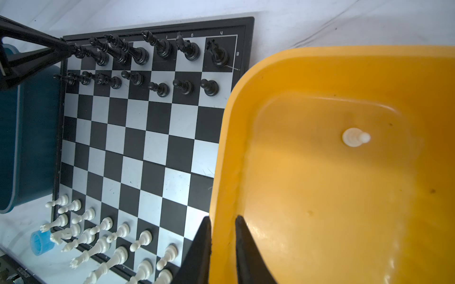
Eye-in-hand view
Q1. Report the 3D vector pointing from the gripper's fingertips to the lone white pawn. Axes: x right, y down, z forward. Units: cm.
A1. (11.8, -4.8, 4.4)

